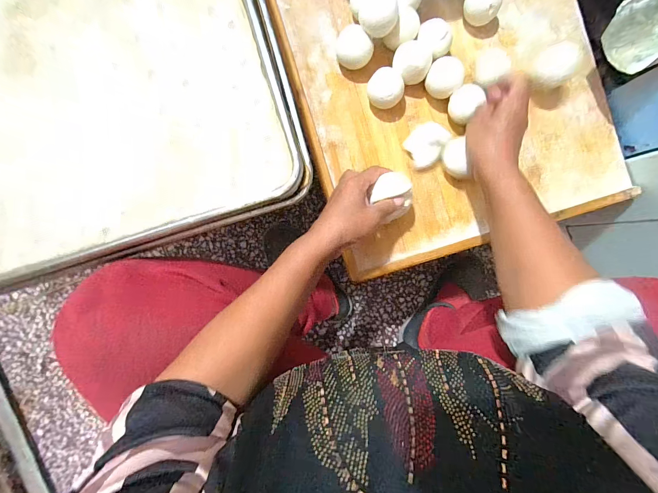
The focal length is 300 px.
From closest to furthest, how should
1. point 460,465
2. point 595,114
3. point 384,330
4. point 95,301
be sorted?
1. point 460,465
2. point 95,301
3. point 595,114
4. point 384,330

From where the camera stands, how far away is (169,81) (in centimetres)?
34.2

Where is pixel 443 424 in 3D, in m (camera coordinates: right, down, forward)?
(0.076, 0.118, 0.199)

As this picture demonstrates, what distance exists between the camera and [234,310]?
0.289 metres

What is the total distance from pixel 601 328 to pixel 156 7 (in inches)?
21.43

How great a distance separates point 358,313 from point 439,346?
0.621ft

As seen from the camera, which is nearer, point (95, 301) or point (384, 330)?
point (95, 301)

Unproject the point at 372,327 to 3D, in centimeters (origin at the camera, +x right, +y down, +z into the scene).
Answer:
(9.7, 18.2, 67.6)

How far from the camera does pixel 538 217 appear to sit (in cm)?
31.2

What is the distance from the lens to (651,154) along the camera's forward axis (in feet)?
1.375

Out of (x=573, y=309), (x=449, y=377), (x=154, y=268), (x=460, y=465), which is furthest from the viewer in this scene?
(x=154, y=268)

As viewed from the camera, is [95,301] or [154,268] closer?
[95,301]

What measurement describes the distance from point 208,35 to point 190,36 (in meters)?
0.021

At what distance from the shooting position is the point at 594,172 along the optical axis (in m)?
0.433

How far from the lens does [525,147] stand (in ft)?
1.428

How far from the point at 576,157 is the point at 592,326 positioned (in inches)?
12.01

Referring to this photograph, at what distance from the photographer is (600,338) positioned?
24.0 centimetres

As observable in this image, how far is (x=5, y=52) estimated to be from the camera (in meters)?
0.341

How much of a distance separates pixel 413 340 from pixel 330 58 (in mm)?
541

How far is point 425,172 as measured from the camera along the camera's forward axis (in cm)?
42.7

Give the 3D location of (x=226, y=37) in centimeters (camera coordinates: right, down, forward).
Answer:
(-11.5, -23.4, 33.6)

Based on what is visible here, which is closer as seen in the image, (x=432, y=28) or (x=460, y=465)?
(x=460, y=465)

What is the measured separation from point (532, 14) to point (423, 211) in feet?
1.050
